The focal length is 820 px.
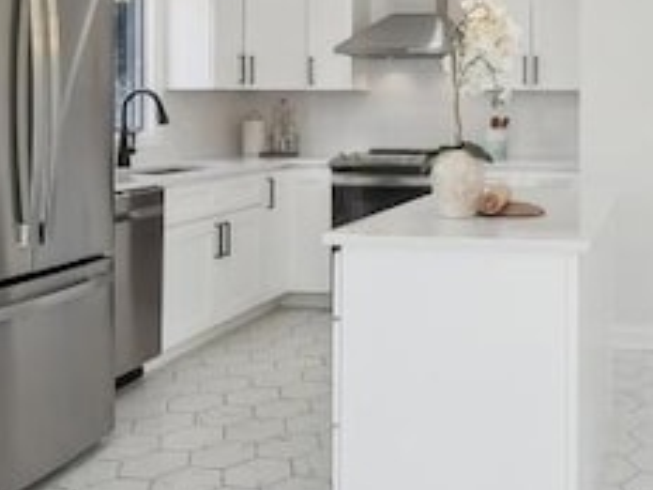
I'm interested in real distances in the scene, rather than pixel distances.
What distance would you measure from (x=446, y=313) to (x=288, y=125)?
153 inches

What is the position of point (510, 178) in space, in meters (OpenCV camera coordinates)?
(1.04, -0.36, 4.56)

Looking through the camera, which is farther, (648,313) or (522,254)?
(648,313)

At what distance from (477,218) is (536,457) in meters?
0.69

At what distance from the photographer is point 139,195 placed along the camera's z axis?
409cm

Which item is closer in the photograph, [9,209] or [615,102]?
[9,209]

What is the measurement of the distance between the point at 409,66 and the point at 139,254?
7.19 feet

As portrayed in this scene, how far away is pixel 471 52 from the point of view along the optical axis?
2.16m

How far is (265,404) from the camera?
3865 millimetres

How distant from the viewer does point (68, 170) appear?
3.13 metres

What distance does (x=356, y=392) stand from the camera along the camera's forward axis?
7.55ft

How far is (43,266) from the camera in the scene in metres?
3.07

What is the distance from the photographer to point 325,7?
5.29 meters

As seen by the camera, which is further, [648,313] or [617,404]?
[648,313]

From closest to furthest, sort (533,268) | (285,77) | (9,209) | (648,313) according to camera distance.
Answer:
(533,268)
(9,209)
(648,313)
(285,77)

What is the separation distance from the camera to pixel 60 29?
9.91 ft

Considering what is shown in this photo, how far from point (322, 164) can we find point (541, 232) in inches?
127

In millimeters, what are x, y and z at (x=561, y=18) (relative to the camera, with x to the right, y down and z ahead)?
(1371, -1335, 4581)

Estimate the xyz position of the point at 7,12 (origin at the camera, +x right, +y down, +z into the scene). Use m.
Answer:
(-0.96, -0.74, 2.82)

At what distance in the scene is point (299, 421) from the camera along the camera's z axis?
11.9 ft

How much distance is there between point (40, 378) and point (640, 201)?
106 inches

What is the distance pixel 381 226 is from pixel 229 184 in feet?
8.48

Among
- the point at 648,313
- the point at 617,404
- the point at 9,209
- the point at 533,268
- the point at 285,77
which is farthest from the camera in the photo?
the point at 285,77
